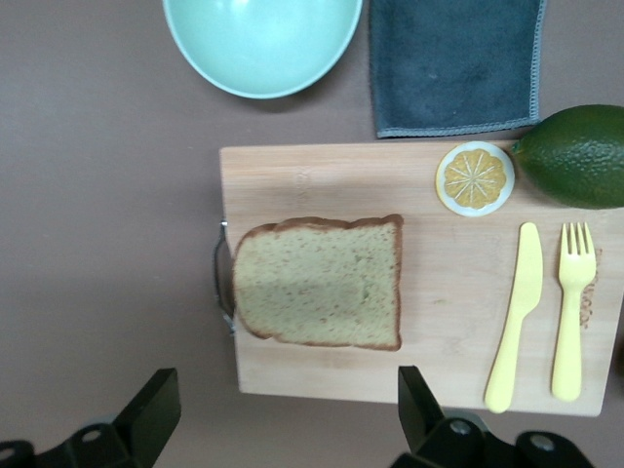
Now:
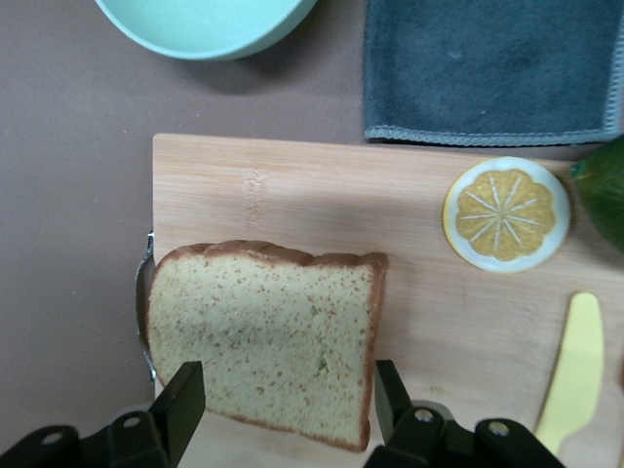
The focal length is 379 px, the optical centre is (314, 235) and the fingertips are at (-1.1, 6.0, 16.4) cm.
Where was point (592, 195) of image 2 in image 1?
[525, 162]
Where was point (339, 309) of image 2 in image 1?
[375, 255]
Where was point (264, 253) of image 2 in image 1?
[319, 224]
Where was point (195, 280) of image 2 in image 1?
[269, 250]
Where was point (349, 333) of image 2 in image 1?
[383, 270]
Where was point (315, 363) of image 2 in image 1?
[361, 294]
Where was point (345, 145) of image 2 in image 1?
[365, 143]
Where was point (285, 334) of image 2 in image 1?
[338, 278]
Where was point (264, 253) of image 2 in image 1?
[319, 223]
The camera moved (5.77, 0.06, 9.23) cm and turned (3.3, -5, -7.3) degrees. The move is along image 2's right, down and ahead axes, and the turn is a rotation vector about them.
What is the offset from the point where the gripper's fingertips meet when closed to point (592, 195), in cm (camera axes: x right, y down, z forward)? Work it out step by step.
Match in image 1: (525, 162)
Lens distortion: small, but the point shifts too little to triangulate reliably
Estimated depth ≈ 14.8 cm
Right of the camera = (x - centre x) * depth / focal length = (592 - 314) * 14.8 / 379 = 10.9 cm
Down from the camera = (y - centre y) * depth / focal length = (195 - 235) * 14.8 / 379 = -1.6 cm
From the fingertips = (right, down, depth) - fingertips = (10.9, -1.6, 14.8) - (-1.1, 6.0, 16.4) = (12.0, -7.6, -1.6) cm
Would the fingertips close on that exact spot? no
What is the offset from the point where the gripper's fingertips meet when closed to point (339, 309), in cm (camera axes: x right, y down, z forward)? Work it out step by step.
Match in image 1: (375, 255)
Lens distortion: small
Without the rotation = (375, 255) rotated by (-3.3, 5, 7.3) degrees = (405, 287)
Disparity in x = 405 - 339 = 66 px
Pixels from centre = 405 - 314 = 91 px
Depth = (focal length * move right - pixels from centre * move ahead) / disparity = (379 * 5.77 - 91 * 9.23) / 66 = (2186.83 - 839.93) / 66 = 1346.9 / 66 = 20.4 cm
Right of the camera = (x - centre x) * depth / focal length = (339 - 314) * 20.4 / 379 = 1.3 cm
Down from the camera = (y - centre y) * depth / focal length = (309 - 235) * 20.4 / 379 = 4.0 cm
From the fingertips = (right, down, depth) - fingertips = (1.3, 4.0, 20.4) - (-1.1, 6.0, 16.4) = (2.4, -2.0, 4.0) cm
Would the fingertips close on that exact spot? no
